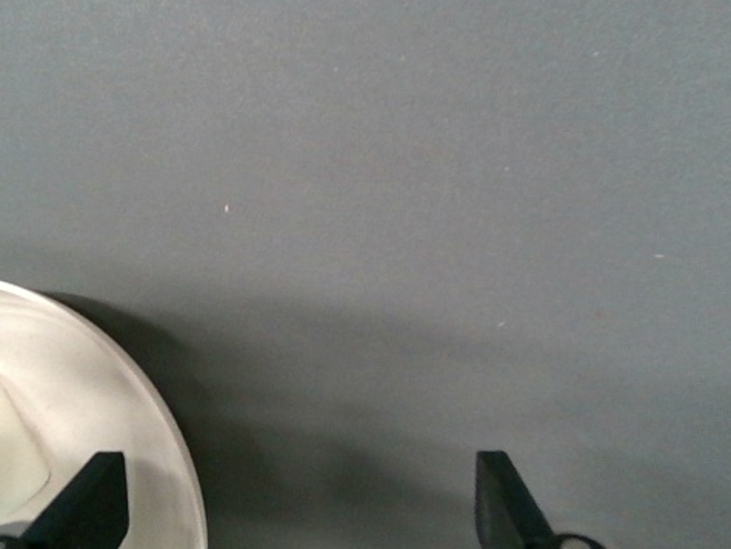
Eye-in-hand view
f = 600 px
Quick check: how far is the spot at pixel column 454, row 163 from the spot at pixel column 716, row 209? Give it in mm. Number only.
82
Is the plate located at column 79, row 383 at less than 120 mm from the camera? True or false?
false
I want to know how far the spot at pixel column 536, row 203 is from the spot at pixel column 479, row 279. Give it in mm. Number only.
32
